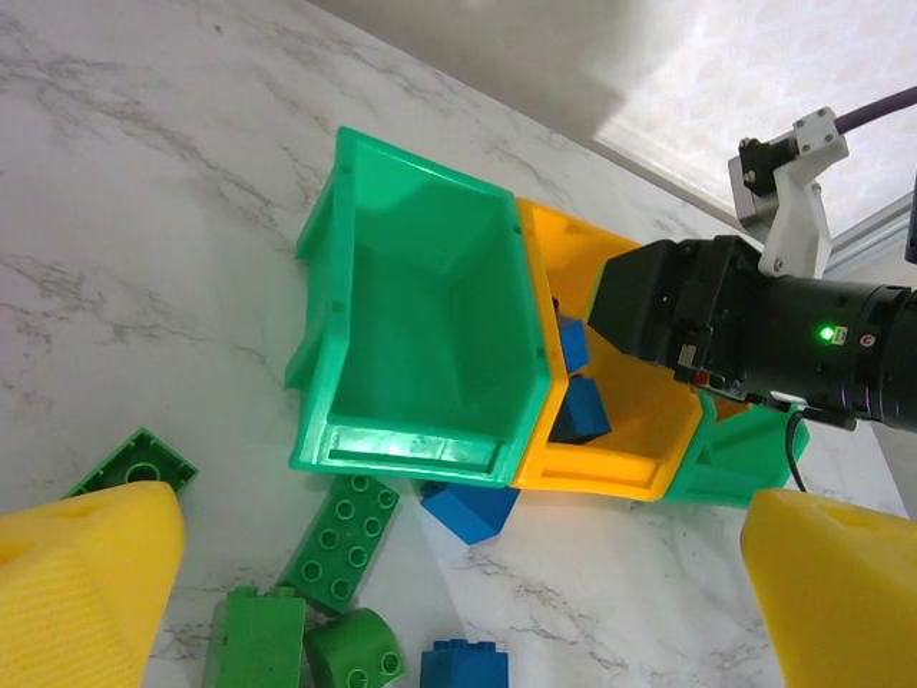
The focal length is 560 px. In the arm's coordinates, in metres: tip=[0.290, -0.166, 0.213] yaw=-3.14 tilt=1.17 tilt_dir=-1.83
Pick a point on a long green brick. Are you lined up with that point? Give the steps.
Long green brick: pixel (255, 631)
Spot straight below the gripper: (235, 618)
Offset right in the picture ≈ 0.009 m
Offset up in the picture ≈ -0.004 m
Picture right, in the arm's axes = (cos(yaw), sin(yaw)) = (cos(-3.14), sin(-3.14)) = (-1.000, -0.002)
Picture up, in the arm's axes = (-sin(yaw), cos(yaw)) = (0.002, -1.000)
Move = offset right * picture right + offset up * picture up = 0.009 * (-1.000, -0.002) + (-0.004) * (0.002, -1.000) = (-0.009, 0.004) m
New position = tip + move = (0.290, -0.166) + (-0.009, 0.004) = (0.281, -0.162) m
Distance to move = sqrt((-0.009)^2 + 0.004^2) = 0.010 m
Lined up (within 0.02 m)? 0.010 < 0.02, so yes
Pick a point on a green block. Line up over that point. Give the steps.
Green block: pixel (325, 566)
Spot straight below the gripper: (235, 618)
Offset right in the picture ≈ 0.037 m
Offset up in the picture ≈ 0.026 m
Picture right, in the arm's axes = (cos(yaw), sin(yaw)) = (cos(-3.14), sin(-3.14)) = (-1.000, -0.002)
Picture up, in the arm's axes = (-sin(yaw), cos(yaw)) = (0.002, -1.000)
Move = offset right * picture right + offset up * picture up = 0.037 * (-1.000, -0.002) + 0.026 * (0.002, -1.000) = (-0.037, -0.026) m
New position = tip + move = (0.290, -0.166) + (-0.037, -0.026) = (0.253, -0.192) m
Distance to move = sqrt((-0.037)^2 + (-0.026)^2) = 0.045 m
Lined up before the move (within 0.02 m)? 0.045 >= 0.02, so no
